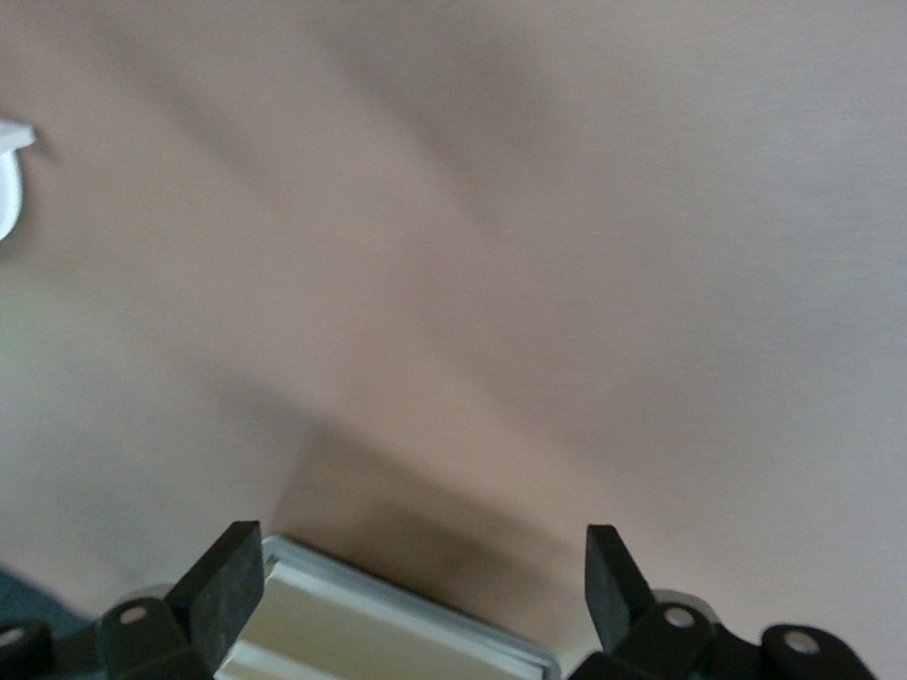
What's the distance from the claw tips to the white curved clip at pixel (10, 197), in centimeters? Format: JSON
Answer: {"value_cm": 29.5}
